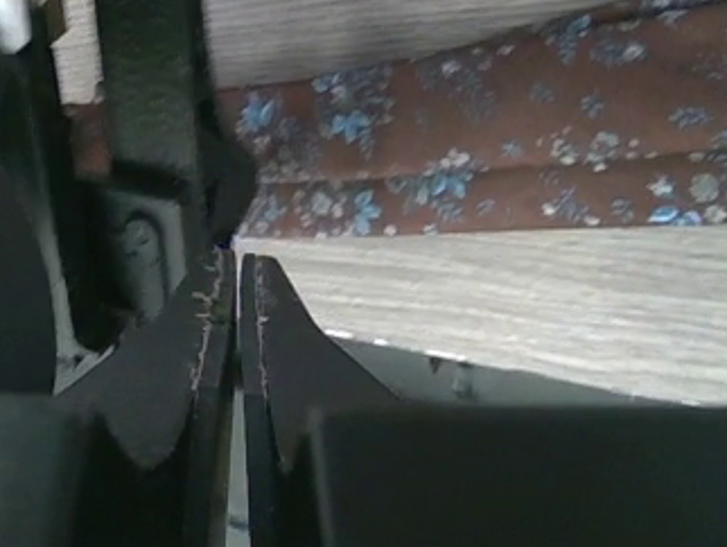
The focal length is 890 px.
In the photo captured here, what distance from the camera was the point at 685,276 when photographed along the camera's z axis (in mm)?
228

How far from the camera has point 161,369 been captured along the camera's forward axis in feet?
0.307

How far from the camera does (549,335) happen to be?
0.255 m

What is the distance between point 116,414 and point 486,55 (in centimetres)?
17.1

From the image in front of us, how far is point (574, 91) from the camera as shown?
216 mm

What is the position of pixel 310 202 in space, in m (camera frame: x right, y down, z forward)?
(-0.017, -0.023, 0.282)

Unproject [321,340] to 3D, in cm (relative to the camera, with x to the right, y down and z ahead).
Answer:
(-0.5, 0.8, 10.5)

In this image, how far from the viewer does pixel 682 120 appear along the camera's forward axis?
0.681 ft

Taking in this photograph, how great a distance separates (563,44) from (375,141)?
60mm

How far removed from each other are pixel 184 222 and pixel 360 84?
0.086 meters

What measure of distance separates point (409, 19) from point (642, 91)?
0.070m

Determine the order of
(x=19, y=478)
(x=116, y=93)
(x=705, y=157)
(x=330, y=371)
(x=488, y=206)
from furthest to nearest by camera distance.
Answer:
(x=488, y=206), (x=705, y=157), (x=116, y=93), (x=330, y=371), (x=19, y=478)

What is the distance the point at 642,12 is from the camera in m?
0.210

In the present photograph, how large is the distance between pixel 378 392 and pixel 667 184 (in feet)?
0.485

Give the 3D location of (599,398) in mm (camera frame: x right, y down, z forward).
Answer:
(63, 33, 253)

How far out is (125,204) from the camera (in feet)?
0.601

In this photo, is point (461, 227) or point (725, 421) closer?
point (725, 421)

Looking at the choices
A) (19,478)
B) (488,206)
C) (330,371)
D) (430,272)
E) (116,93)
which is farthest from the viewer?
(430,272)

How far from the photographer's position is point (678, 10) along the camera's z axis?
0.668 feet

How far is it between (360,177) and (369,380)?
17.0cm

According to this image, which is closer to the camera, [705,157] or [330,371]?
[330,371]

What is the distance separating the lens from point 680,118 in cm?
20.8

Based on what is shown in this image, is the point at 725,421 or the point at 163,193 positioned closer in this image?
the point at 725,421
